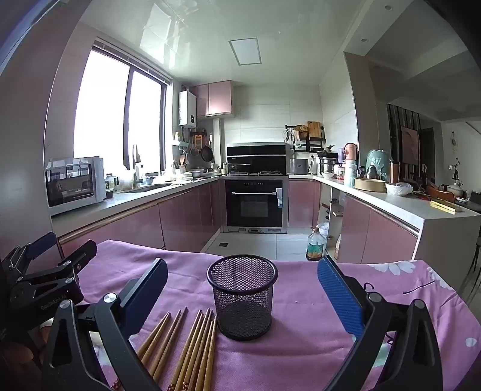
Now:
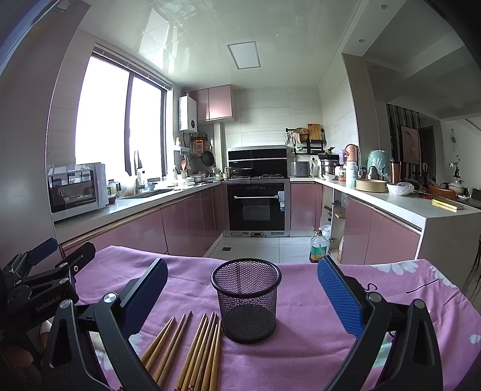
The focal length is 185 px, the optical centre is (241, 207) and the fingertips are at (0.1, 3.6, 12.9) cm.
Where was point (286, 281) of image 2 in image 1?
[282, 278]
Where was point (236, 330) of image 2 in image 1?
[231, 327]
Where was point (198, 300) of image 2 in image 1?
[193, 296]
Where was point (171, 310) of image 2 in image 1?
[167, 306]
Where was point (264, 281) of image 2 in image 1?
[260, 278]
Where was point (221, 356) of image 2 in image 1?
[216, 353]
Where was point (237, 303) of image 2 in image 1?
[233, 299]
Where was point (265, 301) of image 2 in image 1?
[261, 298]
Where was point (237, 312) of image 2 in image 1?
[233, 308]
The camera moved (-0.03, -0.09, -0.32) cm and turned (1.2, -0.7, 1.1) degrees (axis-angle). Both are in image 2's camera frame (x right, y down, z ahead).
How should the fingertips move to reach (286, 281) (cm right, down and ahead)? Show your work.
In image 1: (282, 278)
Lens distortion: small
Corrected for the turn = (282, 278) rotated by (-1.2, 0.7, -1.1) degrees = (286, 282)
Parallax in y = 282 - 281 = 1 px, too small to triangulate
Depth by eye ≈ 33.6 cm
Right of the camera ≈ 8.8 cm
Down from the camera ≈ 14.4 cm
From the fingertips = (right, down, depth) - fingertips = (8.8, 14.4, 33.6) - (0.1, 3.6, 12.9) = (8.7, 10.8, 20.7) cm
Is that point where the fingertips would close? no
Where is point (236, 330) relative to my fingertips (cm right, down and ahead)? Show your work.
In image 1: (231, 327)
Lens distortion: too large to triangulate
Depth by eye ≈ 20.2 cm
Right of the camera ≈ -0.6 cm
Down from the camera ≈ 15.9 cm
From the fingertips = (right, down, depth) - fingertips = (-0.6, 15.9, 20.2) - (0.1, 3.6, 12.9) = (-0.7, 12.3, 7.3) cm
Is that point where the fingertips would close? no
